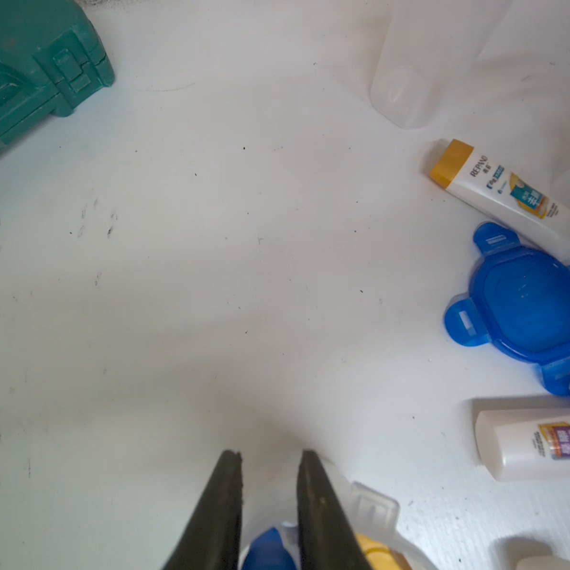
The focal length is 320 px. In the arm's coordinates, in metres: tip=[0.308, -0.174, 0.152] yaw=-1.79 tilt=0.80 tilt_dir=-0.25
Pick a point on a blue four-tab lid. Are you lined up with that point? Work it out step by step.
Blue four-tab lid: pixel (525, 309)
Spot straight below the gripper: (264, 431)
Error right in the image ~ 0.196 m
Error up in the image ~ 0.078 m
Image right, in the arm's axes = (cos(yaw), sin(yaw)) = (cos(-1.79), sin(-1.79)) = (-0.217, -0.976)
Image up, in the arm's axes = (-sin(yaw), cos(yaw)) = (0.976, -0.217)
Move = error right * image right + error up * image up = 0.196 * (-0.217, -0.976) + 0.078 * (0.976, -0.217) = (0.034, -0.208) m
New position = tip + move = (0.308, -0.174) + (0.034, -0.208) = (0.342, -0.382) m
Length of the move = sqrt(0.034**2 + (-0.208)**2) = 0.211 m
Lined up (within 0.02 m)? 0.211 >= 0.02, so no
